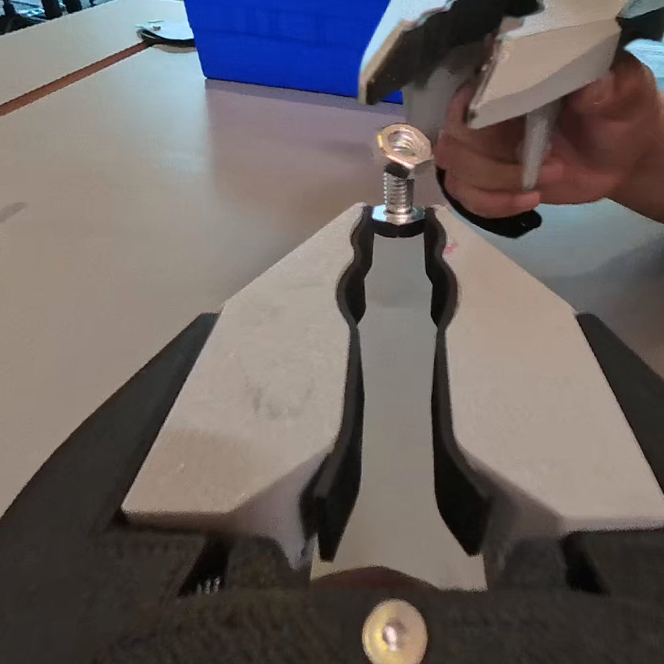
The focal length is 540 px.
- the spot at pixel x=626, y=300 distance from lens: 29.6 centimetres
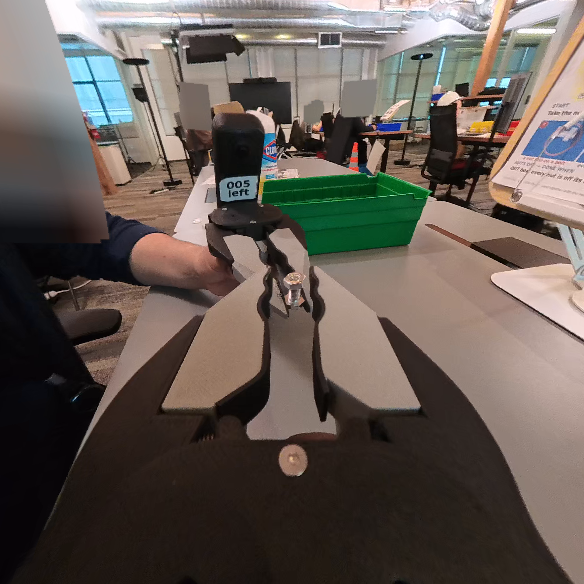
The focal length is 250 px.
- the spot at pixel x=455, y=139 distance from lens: 224.5 centimetres
